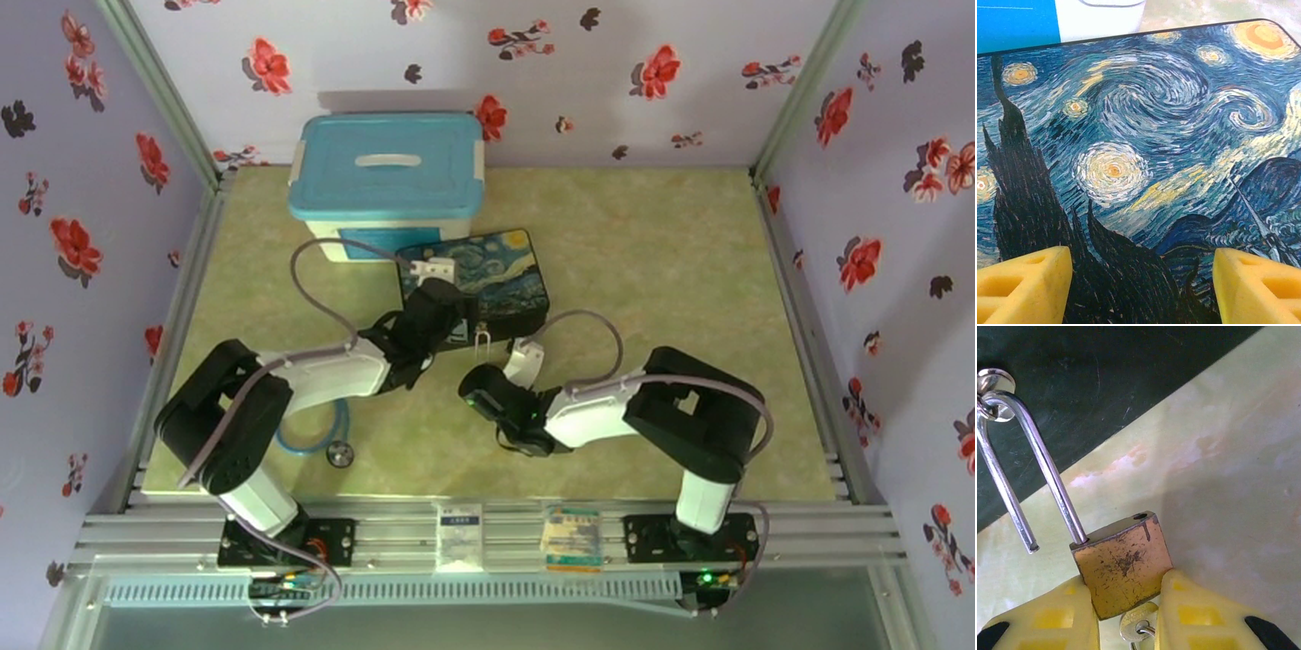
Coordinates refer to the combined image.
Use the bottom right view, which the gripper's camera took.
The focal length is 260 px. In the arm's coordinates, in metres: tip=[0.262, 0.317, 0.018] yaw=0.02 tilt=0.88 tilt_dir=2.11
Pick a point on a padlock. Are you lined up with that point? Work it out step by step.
Padlock: pixel (1120, 562)
Where the gripper would land, going straight down: (1138, 589)
Error right in the picture: about 0.007 m (measured parallel to the ground, though from here the point appears left of the landing spot)
Error up in the picture: about 0.009 m
Picture right, in the arm's axes = (cos(yaw), sin(yaw)) = (cos(0.02), sin(0.02)) = (1.000, 0.020)
Picture up, in the arm's axes = (-sin(yaw), cos(yaw)) = (-0.020, 1.000)
Move = error right * picture right + error up * picture up = 0.007 * (1.000, 0.020) + 0.009 * (-0.020, 1.000) = (0.007, 0.009) m
Goal = tip + move = (0.262, 0.317) + (0.007, 0.009) = (0.269, 0.326) m
Length of the move = sqrt(0.007^2 + 0.009^2) = 0.011 m
Lined up (within 0.02 m)? 0.011 < 0.02, so yes
